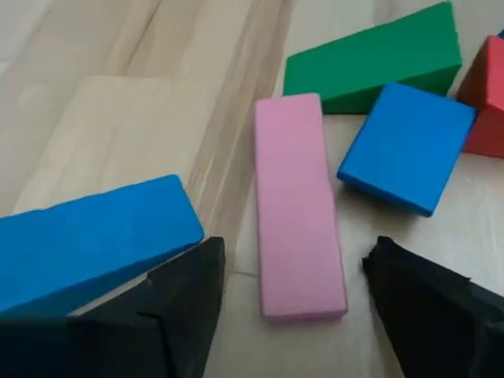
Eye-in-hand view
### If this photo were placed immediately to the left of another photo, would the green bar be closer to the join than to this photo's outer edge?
Yes.

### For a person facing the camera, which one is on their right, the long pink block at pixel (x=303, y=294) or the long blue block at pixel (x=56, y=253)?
The long blue block.

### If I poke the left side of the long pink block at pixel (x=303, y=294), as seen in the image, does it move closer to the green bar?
Yes.

